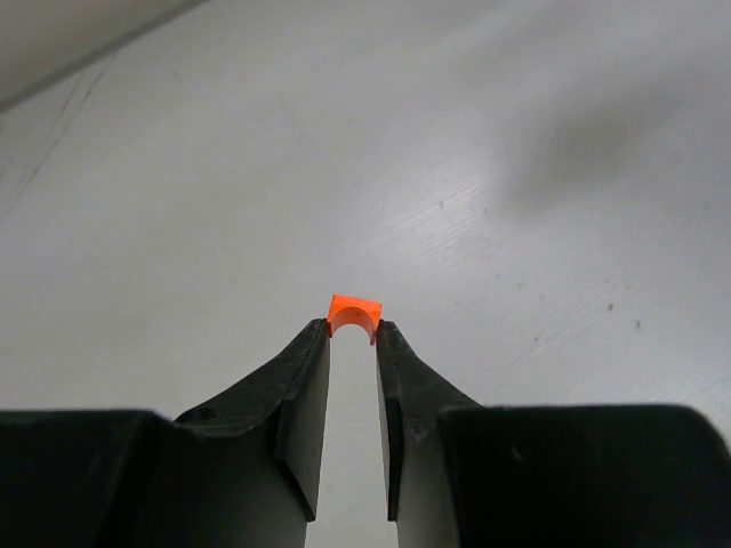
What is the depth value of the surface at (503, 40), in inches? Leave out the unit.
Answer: 17.2
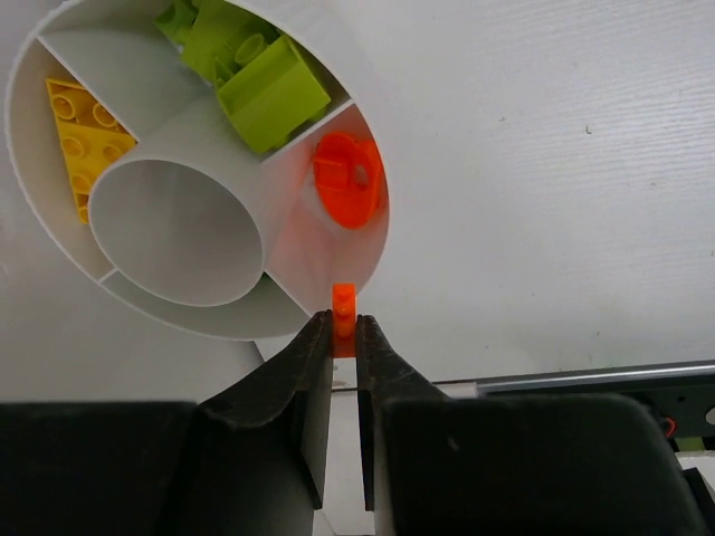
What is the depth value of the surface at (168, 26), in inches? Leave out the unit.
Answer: 6.8
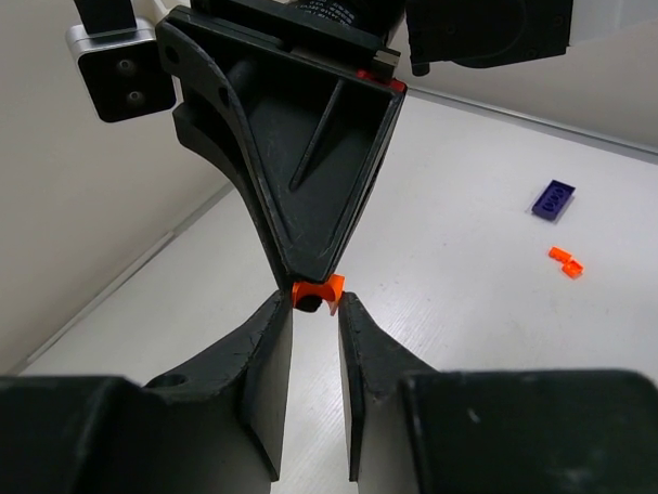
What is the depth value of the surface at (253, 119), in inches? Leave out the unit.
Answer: 6.3
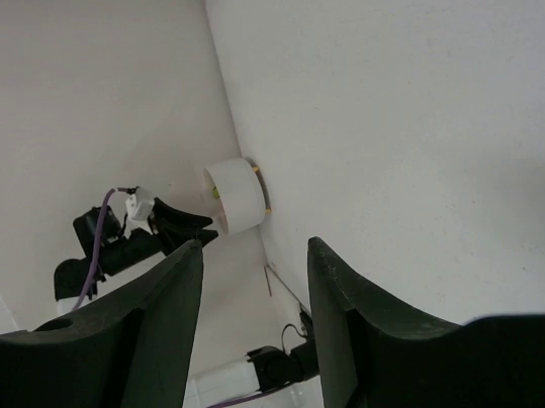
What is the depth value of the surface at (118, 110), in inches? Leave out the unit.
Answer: 30.3
